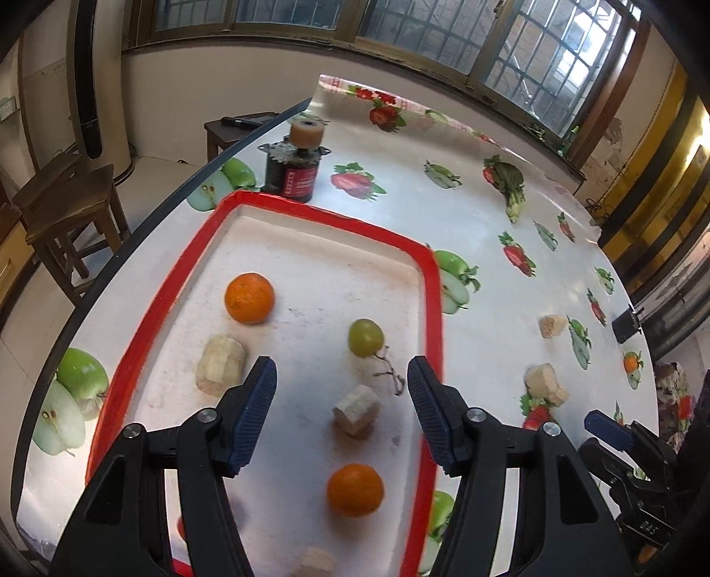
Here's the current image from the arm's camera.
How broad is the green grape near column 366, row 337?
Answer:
about 2.6 cm
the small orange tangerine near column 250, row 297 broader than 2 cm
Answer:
yes
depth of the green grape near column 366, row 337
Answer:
about 19.0 cm
